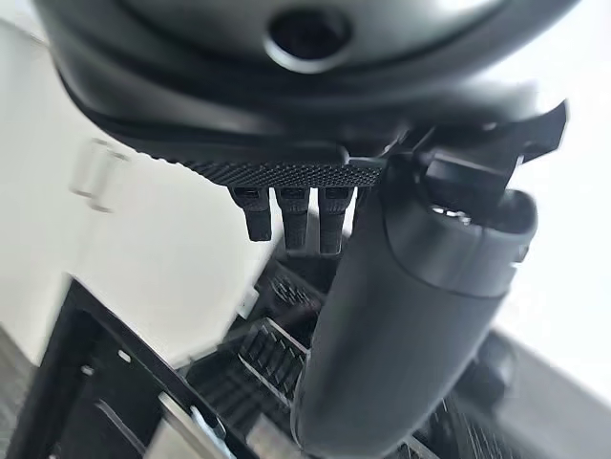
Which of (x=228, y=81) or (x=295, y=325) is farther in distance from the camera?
(x=295, y=325)

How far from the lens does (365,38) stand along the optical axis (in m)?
0.040

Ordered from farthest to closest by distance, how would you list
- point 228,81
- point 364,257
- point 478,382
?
point 478,382
point 364,257
point 228,81

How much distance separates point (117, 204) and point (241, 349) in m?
0.400

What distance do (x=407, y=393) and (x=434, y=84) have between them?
0.228 feet

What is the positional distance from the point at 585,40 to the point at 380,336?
0.206ft

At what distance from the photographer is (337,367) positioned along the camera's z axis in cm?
7.9

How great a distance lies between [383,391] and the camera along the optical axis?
76mm

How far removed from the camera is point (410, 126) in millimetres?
52

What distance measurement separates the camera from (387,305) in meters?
0.065

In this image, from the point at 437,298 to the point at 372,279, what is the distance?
0.014 metres

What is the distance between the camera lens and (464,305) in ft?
0.197

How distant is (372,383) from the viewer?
7.6 cm

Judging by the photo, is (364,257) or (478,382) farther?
(478,382)

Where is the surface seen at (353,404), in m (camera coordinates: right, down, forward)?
(0.010, 0.045, 0.081)

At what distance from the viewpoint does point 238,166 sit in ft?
0.261

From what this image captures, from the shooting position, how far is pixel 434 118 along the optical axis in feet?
0.164

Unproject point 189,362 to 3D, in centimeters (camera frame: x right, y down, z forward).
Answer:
(-16.7, 15.7, 37.3)

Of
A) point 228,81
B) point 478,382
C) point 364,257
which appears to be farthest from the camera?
point 478,382

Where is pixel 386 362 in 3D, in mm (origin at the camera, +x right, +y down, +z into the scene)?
(16, 30, 71)

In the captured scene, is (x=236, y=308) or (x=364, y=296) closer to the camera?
(x=364, y=296)
